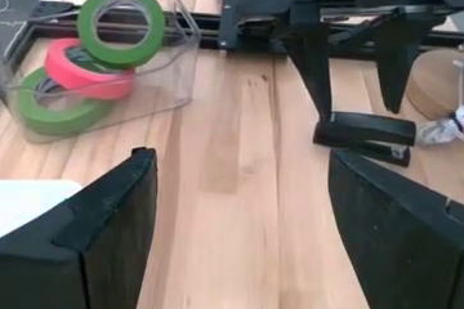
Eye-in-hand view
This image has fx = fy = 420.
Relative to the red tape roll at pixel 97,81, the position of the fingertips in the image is lower.
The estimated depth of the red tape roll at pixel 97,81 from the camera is 528 mm.
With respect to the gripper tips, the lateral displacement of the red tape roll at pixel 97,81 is 152 mm left.
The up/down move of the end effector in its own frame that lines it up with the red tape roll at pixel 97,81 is 106 mm down.
